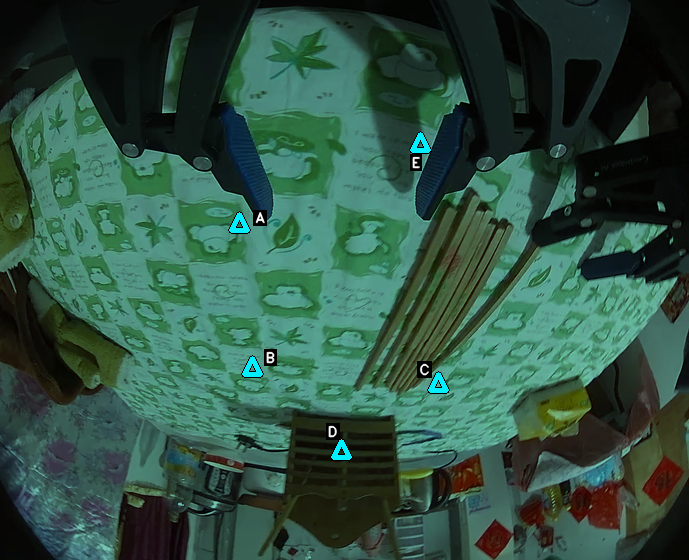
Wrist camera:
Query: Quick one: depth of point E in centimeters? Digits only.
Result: 11.0
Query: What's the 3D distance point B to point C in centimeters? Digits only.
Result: 19.7
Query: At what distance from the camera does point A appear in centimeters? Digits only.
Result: 14.0
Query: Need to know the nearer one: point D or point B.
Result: point B
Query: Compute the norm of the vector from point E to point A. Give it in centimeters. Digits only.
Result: 10.6
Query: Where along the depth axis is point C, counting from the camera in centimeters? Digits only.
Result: 26.3
